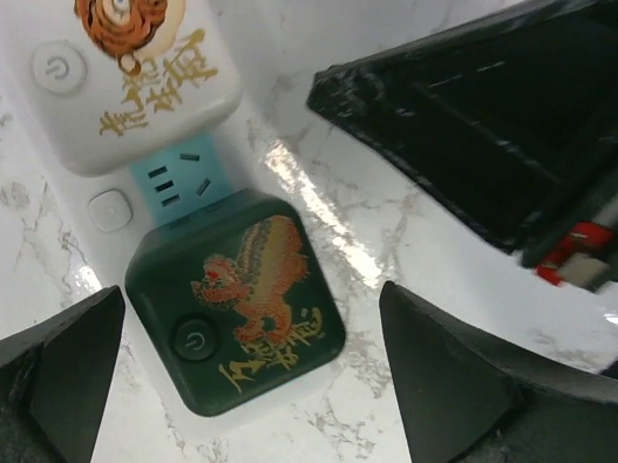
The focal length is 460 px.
Operator: Which has less clearance from the photo's top edge, the socket or the dark green dragon cube plug?
Robot: the socket
Operator: Suppose the image were accidentally flipped left-to-right. On which side of centre would the socket then be, right or left?
Robot: right
Operator: If you rotated this photo by 180 degrees, would the dark green dragon cube plug be the lower of the two, compared with the socket?
Robot: no
Operator: To slide the socket away from the centre of the photo, which side of it should I push, left or right?
Robot: right
